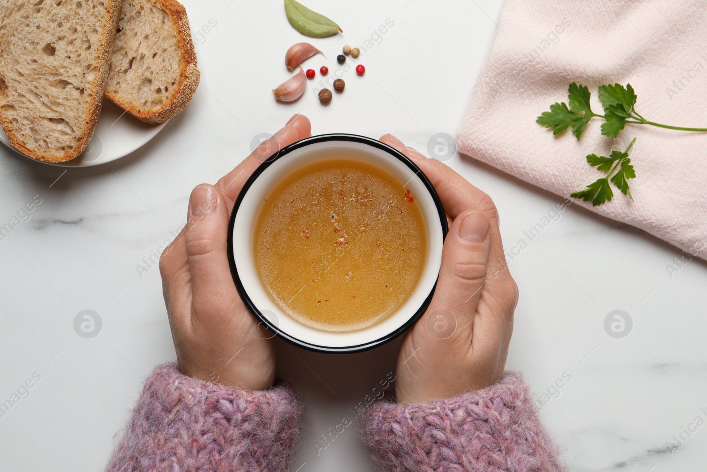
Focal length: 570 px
### In terms of depth, which comes first from the camera: the black rim of bowl at 253,180 or the parsley sprig at 613,176?
the black rim of bowl

### Width of the black rim of bowl at 253,180 greater than 200 millimetres? (Y/N)
N

